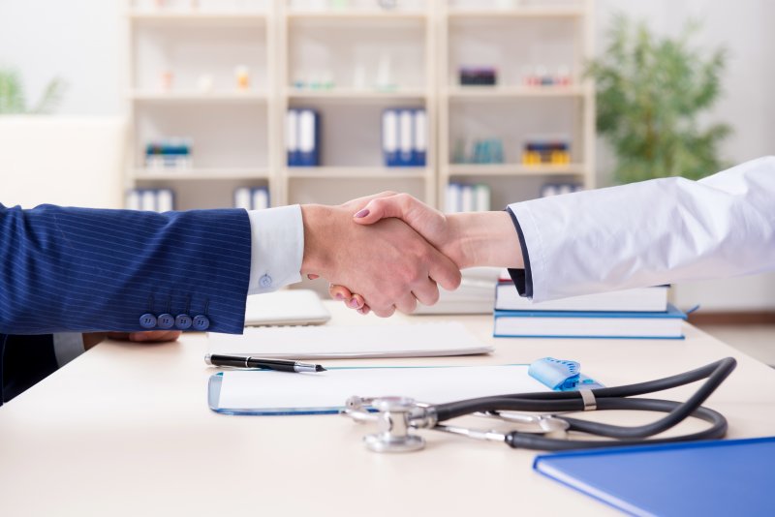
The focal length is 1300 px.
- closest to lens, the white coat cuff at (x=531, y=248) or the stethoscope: the stethoscope
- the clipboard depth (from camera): 1158 millimeters
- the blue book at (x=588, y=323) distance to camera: 1440 millimeters
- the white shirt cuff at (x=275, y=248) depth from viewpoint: 1213 millimeters
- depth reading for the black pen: 1220 millimeters
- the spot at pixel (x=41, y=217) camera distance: 1149 millimeters
